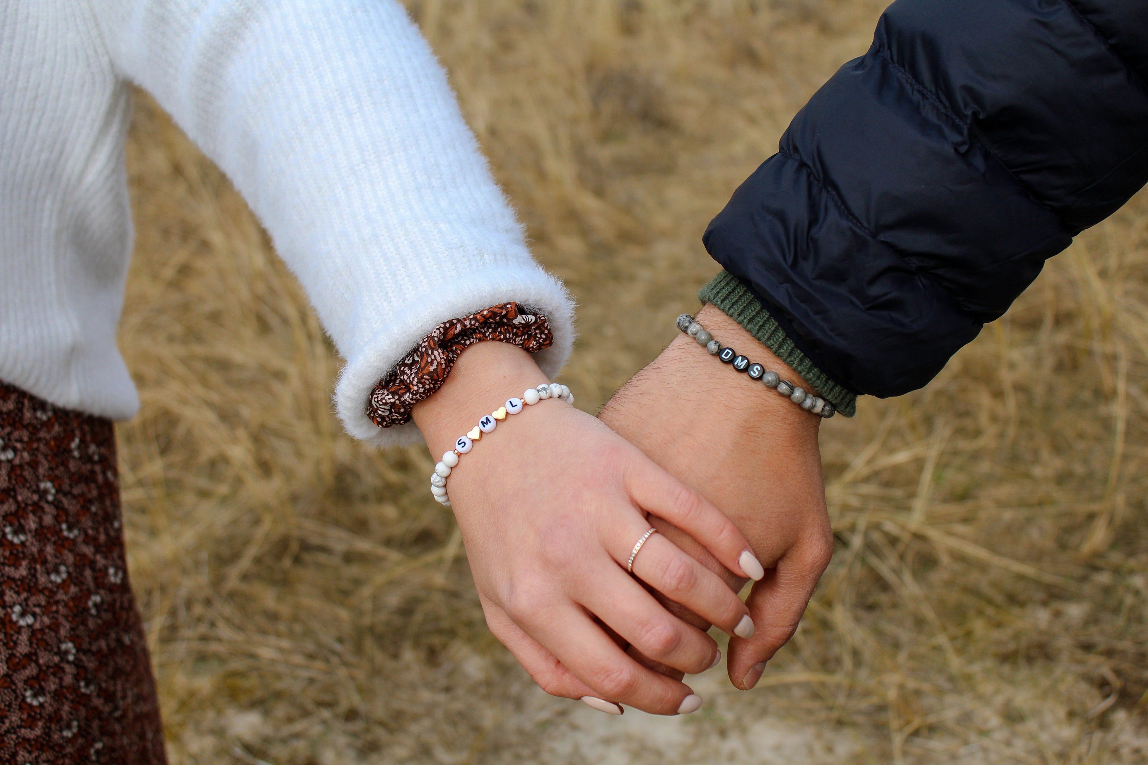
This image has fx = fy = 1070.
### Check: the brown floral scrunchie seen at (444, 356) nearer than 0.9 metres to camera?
yes

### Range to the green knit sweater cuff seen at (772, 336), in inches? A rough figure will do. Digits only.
17

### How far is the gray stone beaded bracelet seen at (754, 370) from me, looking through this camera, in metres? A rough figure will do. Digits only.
0.44

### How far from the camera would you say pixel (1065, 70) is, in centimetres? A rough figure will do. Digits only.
37

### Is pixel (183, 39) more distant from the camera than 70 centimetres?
no

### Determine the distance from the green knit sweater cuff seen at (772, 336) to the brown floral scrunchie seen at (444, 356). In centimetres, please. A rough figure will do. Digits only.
13

